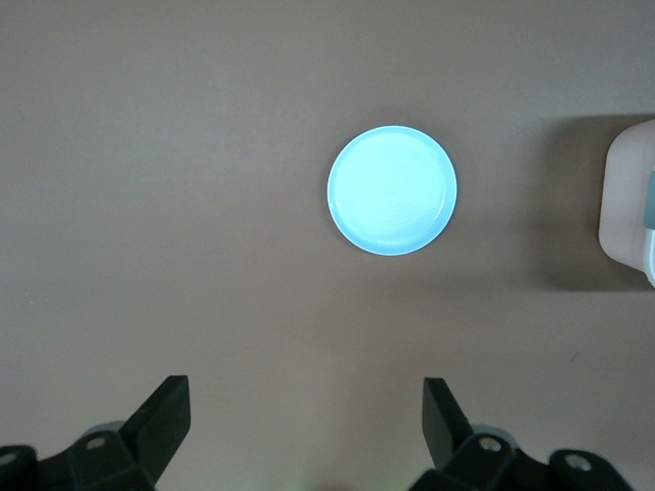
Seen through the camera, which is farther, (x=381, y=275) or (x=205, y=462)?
(x=205, y=462)

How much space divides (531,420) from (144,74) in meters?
0.808

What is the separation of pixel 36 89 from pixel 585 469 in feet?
2.475

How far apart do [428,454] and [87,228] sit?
66.7 centimetres

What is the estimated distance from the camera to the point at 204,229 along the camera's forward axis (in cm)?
61.0

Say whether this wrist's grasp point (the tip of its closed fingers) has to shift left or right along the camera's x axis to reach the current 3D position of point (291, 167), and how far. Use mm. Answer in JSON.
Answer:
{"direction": "left", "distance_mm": 48}

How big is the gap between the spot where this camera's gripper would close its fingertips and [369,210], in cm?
44.6

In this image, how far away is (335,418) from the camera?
0.660 metres

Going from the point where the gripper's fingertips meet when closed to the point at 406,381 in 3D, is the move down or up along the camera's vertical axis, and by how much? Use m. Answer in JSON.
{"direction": "down", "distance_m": 0.150}

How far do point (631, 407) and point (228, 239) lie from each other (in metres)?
0.696

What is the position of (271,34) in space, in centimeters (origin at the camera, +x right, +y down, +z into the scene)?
(-8.3, -30.3, 55.4)

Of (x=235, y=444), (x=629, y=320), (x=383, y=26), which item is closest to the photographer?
(x=383, y=26)

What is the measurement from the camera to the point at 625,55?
0.539m

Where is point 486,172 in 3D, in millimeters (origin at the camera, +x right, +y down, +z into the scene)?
(227, -113, 576)

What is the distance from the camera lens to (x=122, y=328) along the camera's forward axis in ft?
2.123

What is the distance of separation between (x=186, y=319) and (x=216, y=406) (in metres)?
0.159

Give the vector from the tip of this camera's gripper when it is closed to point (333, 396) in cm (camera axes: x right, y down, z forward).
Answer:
(1.4, 17.9, 48.8)

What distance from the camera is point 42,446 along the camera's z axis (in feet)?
2.278

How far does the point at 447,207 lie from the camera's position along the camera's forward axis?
575 mm

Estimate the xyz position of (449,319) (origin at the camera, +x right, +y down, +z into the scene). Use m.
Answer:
(0.186, 0.109, 0.619)

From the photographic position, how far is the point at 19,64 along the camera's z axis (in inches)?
22.71

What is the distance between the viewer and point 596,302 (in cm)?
60.4

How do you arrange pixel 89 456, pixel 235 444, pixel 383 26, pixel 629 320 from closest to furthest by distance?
pixel 89 456 < pixel 383 26 < pixel 629 320 < pixel 235 444

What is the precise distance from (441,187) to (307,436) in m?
0.462

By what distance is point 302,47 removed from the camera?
1.823 ft

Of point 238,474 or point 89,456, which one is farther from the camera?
point 238,474
